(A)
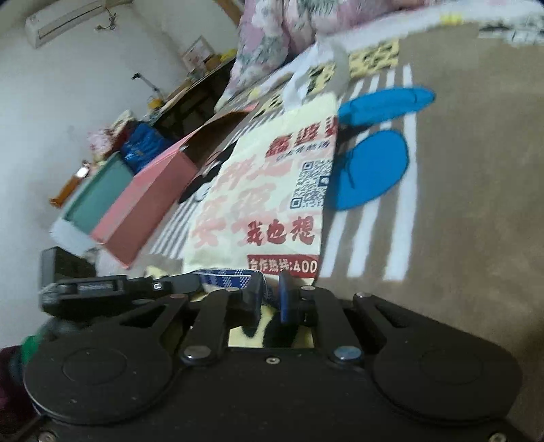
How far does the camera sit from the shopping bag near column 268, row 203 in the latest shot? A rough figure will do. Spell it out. Twenty-one centimetres
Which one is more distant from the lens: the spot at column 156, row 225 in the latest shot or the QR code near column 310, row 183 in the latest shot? The spot at column 156, row 225 in the latest shot
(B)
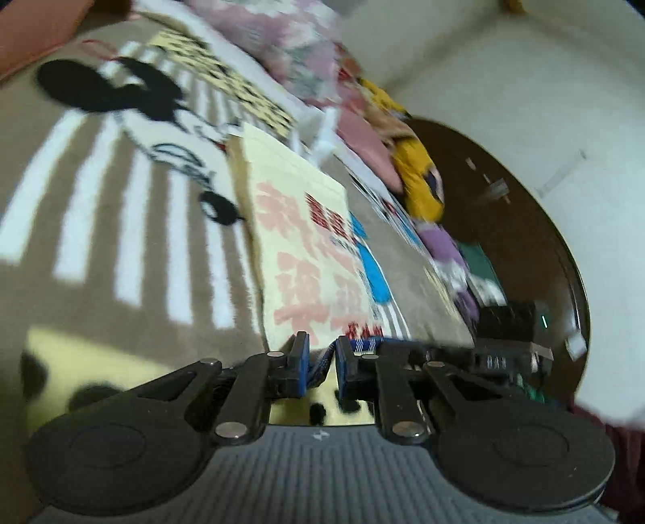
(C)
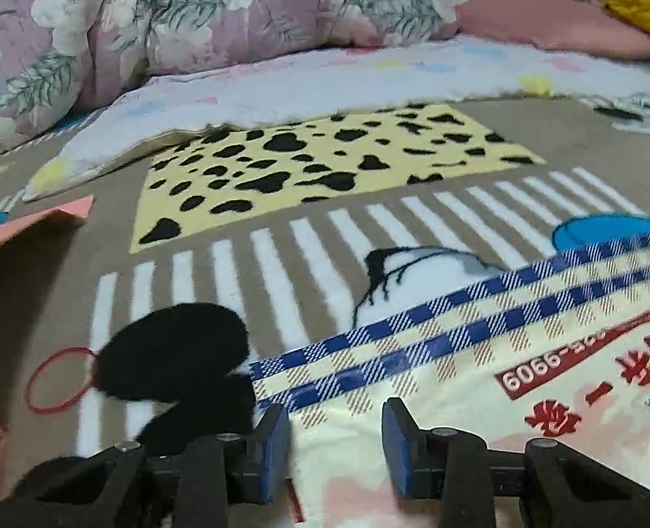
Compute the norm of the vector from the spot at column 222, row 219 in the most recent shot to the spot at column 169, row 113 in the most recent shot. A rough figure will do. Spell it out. Twenty-six centimetres
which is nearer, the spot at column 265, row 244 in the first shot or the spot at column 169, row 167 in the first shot The spot at column 265, row 244 in the first shot
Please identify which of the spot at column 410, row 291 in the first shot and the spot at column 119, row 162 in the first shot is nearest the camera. The spot at column 410, row 291 in the first shot
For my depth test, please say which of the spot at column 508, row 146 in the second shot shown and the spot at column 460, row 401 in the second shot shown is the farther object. The spot at column 508, row 146 in the second shot shown
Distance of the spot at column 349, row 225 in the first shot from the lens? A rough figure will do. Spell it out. Sixteen centimetres
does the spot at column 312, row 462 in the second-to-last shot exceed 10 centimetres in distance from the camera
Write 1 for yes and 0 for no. 0
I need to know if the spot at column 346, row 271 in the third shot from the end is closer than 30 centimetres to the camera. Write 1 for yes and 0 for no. 1
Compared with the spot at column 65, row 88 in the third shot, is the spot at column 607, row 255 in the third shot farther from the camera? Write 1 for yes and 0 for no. 0
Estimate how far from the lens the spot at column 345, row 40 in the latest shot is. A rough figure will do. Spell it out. Eighty-six centimetres
